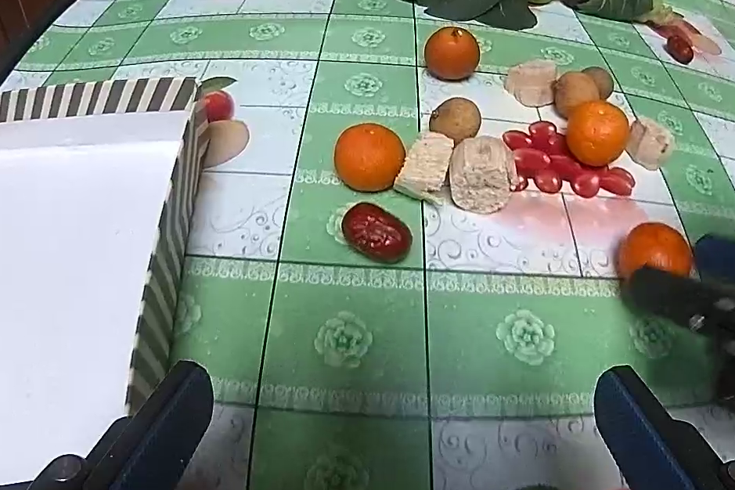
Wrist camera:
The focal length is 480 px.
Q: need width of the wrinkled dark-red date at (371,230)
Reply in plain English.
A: roughly 1.9 cm
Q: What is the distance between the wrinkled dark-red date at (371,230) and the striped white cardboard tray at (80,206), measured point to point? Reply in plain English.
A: Estimated: 13.9 cm.
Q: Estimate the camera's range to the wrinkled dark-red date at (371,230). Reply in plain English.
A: The wrinkled dark-red date at (371,230) sits about 18.2 cm away.
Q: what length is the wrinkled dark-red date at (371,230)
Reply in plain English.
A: around 2.8 cm
